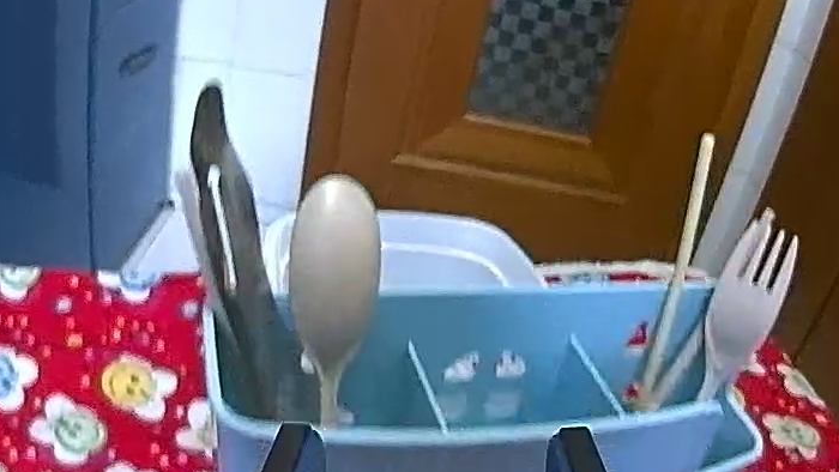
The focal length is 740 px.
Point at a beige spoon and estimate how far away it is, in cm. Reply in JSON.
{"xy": [335, 273], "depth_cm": 21.2}
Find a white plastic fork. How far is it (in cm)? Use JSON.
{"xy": [746, 297], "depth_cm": 25.9}
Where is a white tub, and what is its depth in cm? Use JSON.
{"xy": [434, 255], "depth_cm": 38.7}
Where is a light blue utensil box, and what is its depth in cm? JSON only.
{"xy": [458, 465], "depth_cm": 18.5}
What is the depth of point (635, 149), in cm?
146.3
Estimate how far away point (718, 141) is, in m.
1.450
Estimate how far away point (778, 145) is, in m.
1.391
